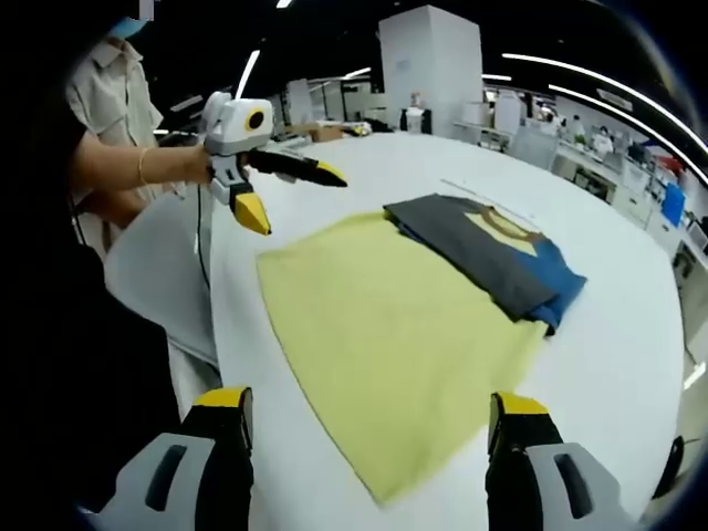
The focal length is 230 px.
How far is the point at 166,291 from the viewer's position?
9.08 inches

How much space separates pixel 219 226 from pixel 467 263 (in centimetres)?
54.5

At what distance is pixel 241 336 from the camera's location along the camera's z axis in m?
0.246

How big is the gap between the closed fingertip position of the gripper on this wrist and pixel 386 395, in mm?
73

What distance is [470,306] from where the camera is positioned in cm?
24.9

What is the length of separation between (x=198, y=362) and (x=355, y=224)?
1.075ft

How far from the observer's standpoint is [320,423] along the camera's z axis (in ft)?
0.568

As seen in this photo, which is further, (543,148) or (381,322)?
(543,148)

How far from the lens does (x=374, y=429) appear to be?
166 mm

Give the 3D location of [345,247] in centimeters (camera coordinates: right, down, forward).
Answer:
(-3.1, -5.6, 35.2)

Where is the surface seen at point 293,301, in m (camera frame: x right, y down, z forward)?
(-0.089, 0.021, 0.279)

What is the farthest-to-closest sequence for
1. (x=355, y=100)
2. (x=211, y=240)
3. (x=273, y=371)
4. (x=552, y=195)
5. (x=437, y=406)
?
(x=355, y=100), (x=552, y=195), (x=211, y=240), (x=273, y=371), (x=437, y=406)

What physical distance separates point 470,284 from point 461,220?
162 mm

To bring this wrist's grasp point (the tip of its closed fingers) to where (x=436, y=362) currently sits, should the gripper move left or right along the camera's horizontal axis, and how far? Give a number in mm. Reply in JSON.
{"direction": "right", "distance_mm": 55}

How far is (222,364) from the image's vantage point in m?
0.219

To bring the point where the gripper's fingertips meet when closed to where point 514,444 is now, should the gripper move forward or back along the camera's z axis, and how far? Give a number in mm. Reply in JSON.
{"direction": "back", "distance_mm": 72}

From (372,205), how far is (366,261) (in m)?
0.186

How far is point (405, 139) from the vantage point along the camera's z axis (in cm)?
103.8

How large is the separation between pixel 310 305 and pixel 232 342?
0.349 feet

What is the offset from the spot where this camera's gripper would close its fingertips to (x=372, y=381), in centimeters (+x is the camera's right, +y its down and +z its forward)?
(-0.6, 3.2, 7.1)

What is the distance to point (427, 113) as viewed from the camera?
88.92 inches

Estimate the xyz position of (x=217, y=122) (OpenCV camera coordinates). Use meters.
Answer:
(-0.166, -0.181, 0.175)

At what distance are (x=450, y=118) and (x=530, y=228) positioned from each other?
2.804 m

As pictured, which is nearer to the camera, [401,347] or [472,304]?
[401,347]

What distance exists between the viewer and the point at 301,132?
1.165m

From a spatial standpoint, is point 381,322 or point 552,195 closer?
point 381,322

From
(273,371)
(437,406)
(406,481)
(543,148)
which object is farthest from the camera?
(543,148)
